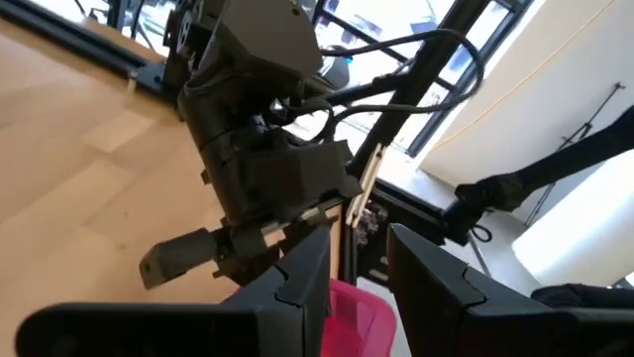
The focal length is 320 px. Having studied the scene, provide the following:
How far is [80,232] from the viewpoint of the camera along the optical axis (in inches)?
12.22

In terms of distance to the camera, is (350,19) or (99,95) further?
(350,19)

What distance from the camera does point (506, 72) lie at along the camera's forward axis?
263.8 cm

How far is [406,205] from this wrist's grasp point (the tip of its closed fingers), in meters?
0.57

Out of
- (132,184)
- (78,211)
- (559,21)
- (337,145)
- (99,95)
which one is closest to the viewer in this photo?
(337,145)

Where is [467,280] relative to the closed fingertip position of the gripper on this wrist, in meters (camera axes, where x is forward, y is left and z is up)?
(-0.044, -0.020, -0.001)

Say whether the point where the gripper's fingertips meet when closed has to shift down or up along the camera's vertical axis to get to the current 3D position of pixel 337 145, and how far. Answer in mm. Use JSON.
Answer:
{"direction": "up", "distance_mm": 43}

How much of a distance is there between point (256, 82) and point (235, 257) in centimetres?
11.7

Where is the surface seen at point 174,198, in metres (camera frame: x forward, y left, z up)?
(0.405, 0.184, -0.021)

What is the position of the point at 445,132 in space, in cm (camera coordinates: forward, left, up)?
(299.5, -117.3, 46.3)

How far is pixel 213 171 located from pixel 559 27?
10.226 feet

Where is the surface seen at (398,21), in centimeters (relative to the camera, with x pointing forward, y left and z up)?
(287.3, -70.9, 144.6)

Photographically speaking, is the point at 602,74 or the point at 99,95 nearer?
the point at 99,95

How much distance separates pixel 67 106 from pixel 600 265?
3.44 meters

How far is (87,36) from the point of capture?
0.57 m

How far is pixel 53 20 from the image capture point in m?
0.56

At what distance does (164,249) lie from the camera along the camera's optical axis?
189mm

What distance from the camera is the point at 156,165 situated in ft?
1.42

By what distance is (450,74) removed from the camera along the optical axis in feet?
10.00

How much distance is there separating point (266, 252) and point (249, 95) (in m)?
0.11

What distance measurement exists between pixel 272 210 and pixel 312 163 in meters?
0.05

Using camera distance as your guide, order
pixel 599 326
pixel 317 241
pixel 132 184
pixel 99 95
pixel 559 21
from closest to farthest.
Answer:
pixel 599 326, pixel 317 241, pixel 132 184, pixel 99 95, pixel 559 21

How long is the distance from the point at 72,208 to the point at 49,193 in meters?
0.03

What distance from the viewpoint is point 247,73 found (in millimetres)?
196

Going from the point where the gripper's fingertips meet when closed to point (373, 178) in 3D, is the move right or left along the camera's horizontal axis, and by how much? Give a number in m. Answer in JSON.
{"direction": "right", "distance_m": 0.084}

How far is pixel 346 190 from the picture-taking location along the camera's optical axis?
283 mm

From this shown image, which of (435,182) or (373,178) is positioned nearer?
(373,178)
